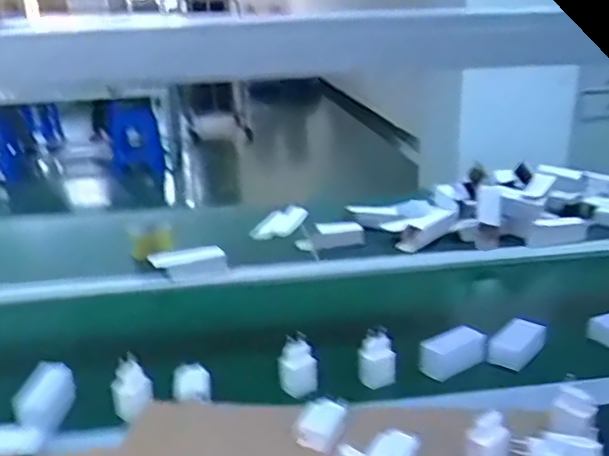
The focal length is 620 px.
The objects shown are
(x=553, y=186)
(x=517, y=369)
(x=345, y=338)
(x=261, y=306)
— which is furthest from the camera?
(x=553, y=186)

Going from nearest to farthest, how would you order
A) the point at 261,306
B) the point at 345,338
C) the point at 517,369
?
the point at 517,369 → the point at 345,338 → the point at 261,306

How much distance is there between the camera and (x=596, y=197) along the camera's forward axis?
1.366 meters

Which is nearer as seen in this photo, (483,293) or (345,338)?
(345,338)

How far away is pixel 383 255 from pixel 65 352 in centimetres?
60.5

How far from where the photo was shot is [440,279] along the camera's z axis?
1.217 meters

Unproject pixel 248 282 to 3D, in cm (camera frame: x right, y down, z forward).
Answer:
(-10.2, 9.9, 112.2)

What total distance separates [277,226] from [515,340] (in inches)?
26.32

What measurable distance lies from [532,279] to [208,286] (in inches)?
25.46

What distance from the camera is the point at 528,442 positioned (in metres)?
0.669

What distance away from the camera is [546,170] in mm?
1357

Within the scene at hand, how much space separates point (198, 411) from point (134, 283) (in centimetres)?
45.4

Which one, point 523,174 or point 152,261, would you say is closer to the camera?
point 152,261

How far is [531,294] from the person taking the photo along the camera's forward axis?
1303 mm

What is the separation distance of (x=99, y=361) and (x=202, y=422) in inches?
14.24

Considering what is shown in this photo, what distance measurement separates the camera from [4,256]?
1988mm

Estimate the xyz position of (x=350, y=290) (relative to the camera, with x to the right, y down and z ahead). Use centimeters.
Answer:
(8.8, 12.0, 118.5)

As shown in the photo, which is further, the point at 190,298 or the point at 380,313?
the point at 380,313

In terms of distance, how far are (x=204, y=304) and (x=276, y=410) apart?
437 mm

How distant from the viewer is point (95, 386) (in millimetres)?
1000

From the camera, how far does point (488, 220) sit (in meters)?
1.266

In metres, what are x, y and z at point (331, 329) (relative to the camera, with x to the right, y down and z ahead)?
(0.044, 0.169, 1.033)

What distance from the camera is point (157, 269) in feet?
3.696
